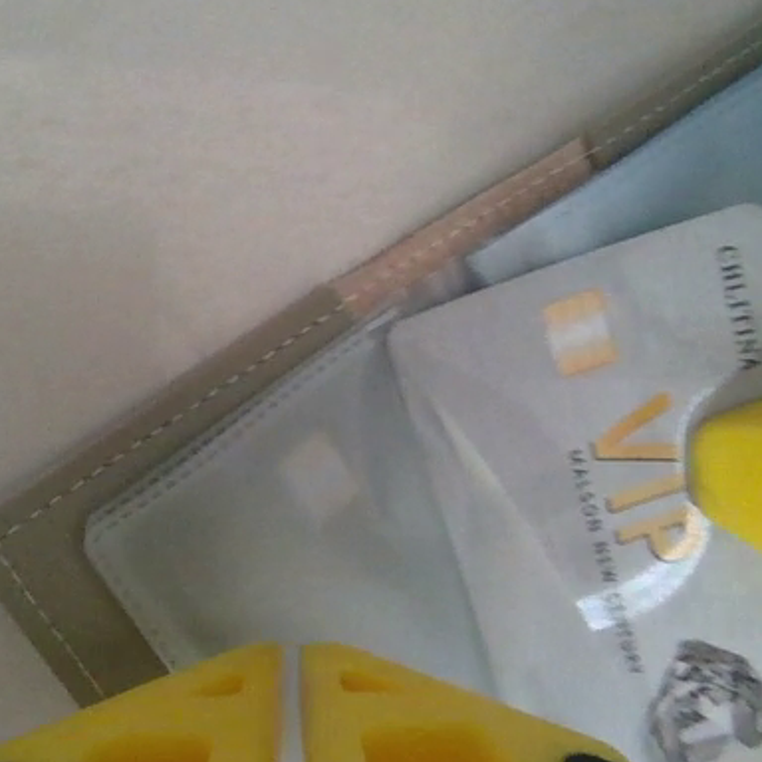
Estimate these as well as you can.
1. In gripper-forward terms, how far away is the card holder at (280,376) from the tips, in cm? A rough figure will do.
3
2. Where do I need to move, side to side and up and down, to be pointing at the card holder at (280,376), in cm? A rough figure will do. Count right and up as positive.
[0, 3]
